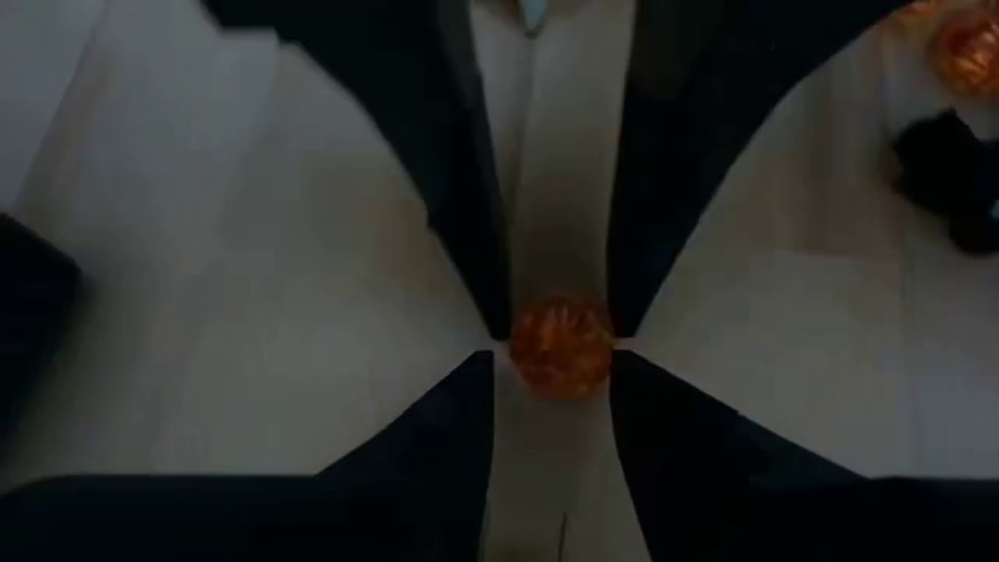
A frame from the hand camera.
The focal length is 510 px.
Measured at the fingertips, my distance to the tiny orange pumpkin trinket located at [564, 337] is 9 millimetres.
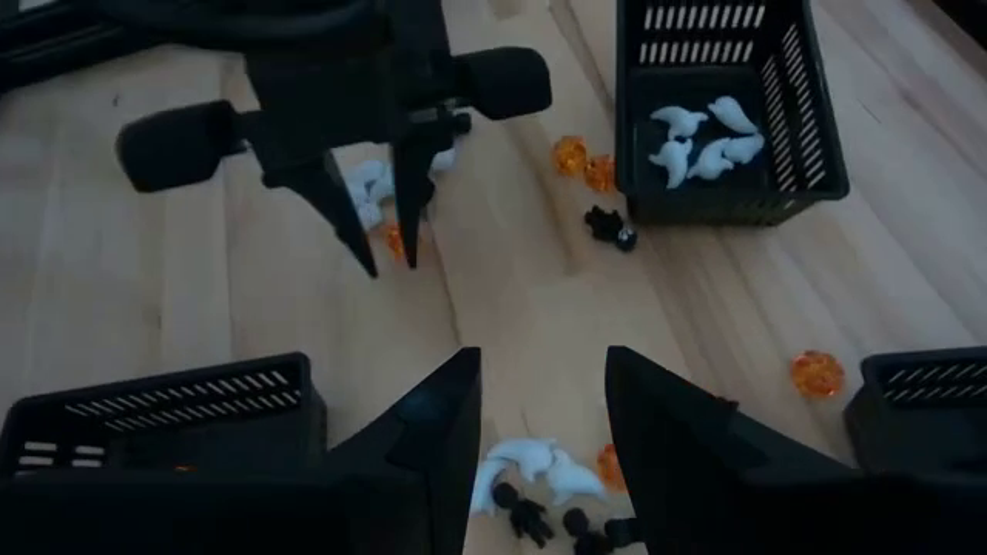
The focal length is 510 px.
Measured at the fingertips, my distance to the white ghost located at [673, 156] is 249 millimetres.
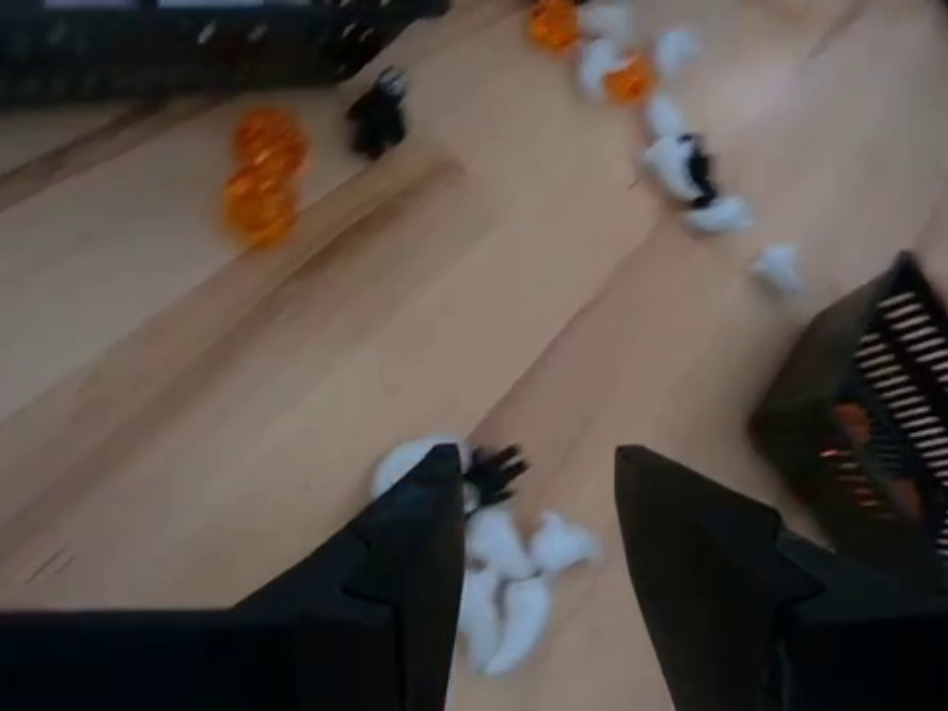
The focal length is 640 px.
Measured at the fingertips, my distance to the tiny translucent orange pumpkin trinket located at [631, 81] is 245 millimetres.
